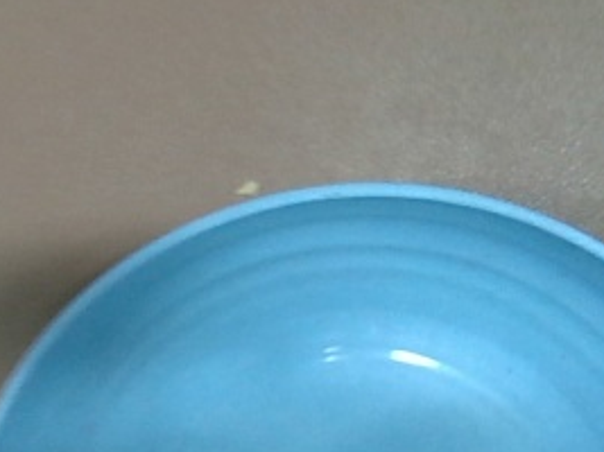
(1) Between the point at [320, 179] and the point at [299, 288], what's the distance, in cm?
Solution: Looks like 2.9 centimeters.
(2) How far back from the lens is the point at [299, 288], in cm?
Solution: 21.1 centimeters from the camera.
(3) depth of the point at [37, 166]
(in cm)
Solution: The depth is 22.3 centimeters.
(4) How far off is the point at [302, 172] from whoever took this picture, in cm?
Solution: 22.2 centimeters or so.
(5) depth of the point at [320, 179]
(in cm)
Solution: 22.2 centimeters or so.
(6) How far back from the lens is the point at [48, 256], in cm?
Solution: Maybe 22.2 centimeters.
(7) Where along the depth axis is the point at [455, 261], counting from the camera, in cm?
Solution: The point at [455, 261] sits about 20.9 centimeters away.
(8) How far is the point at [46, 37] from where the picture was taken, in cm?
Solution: 22.3 centimeters from the camera.
